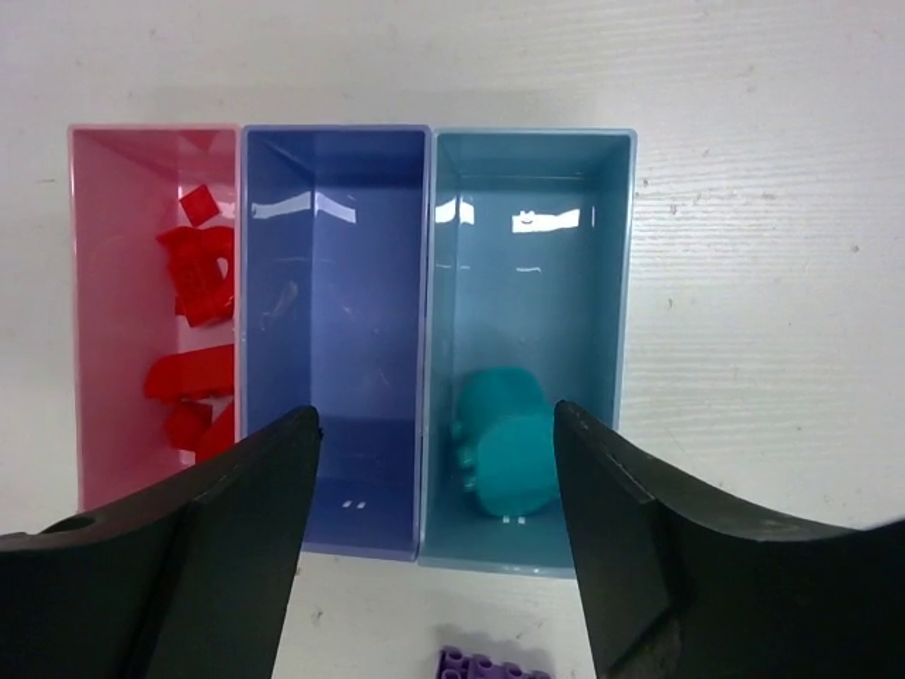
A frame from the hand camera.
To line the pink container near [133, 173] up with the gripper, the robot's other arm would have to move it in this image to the right.
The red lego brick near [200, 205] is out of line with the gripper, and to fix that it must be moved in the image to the right.
